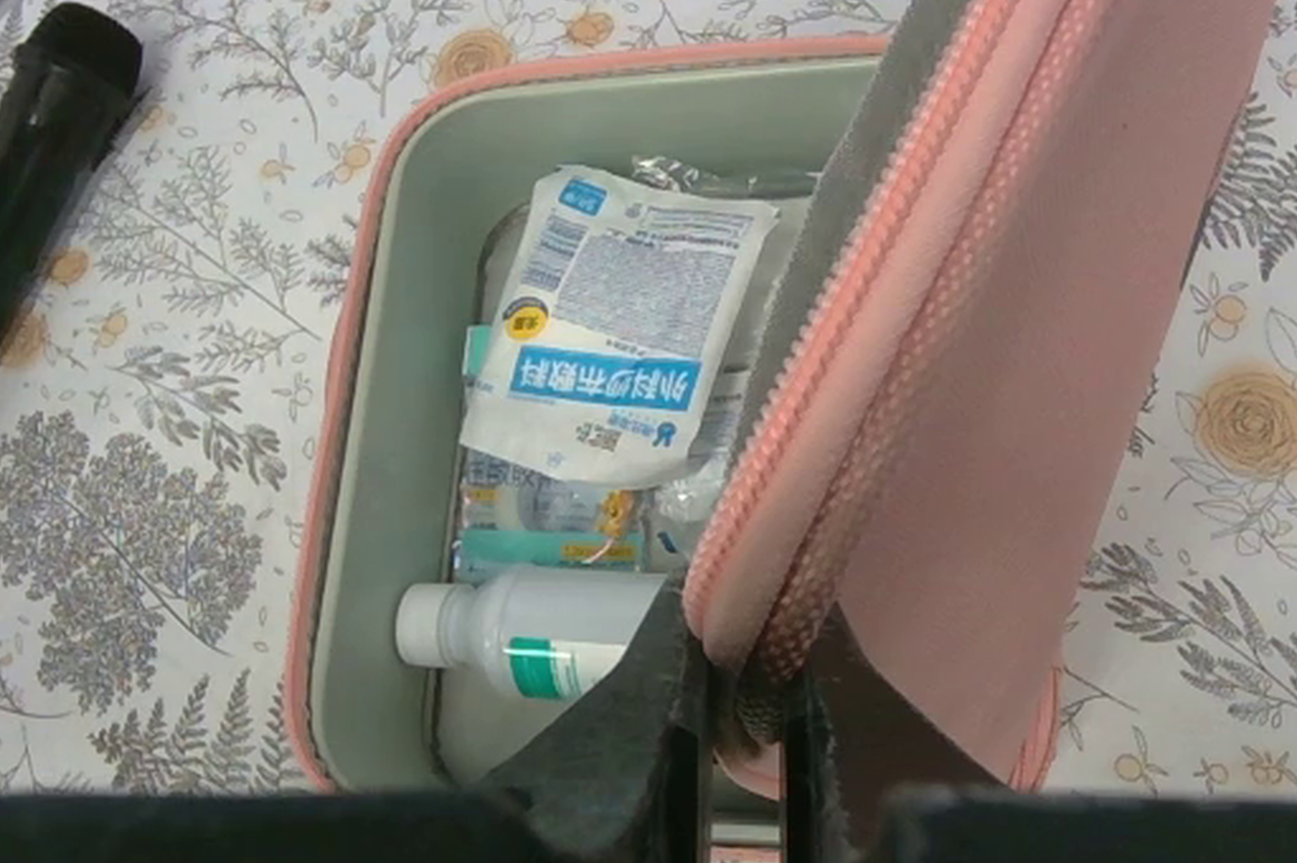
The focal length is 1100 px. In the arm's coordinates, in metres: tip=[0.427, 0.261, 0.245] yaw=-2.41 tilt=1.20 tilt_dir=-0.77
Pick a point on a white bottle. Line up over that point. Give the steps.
White bottle: at (539, 625)
Spot straight below the gripper: (891, 735)
Offset right in the image ≈ -0.108 m
Offset up in the image ≈ 0.034 m
Image right, in the arm's axes = (cos(yaw), sin(yaw)) = (cos(-2.41), sin(-2.41)) = (-0.744, -0.668)
Image up, in the arm's axes = (-sin(yaw), cos(yaw)) = (0.668, -0.744)
Move = offset right * image right + offset up * image up = -0.108 * (-0.744, -0.668) + 0.034 * (0.668, -0.744) = (0.103, 0.047) m
Goal = tip + move = (0.427, 0.261) + (0.103, 0.047) = (0.530, 0.308) m
Distance to move = sqrt(0.103^2 + 0.047^2) = 0.113 m
Lined up before moving (within 0.02 m)? 0.113 >= 0.02, so no
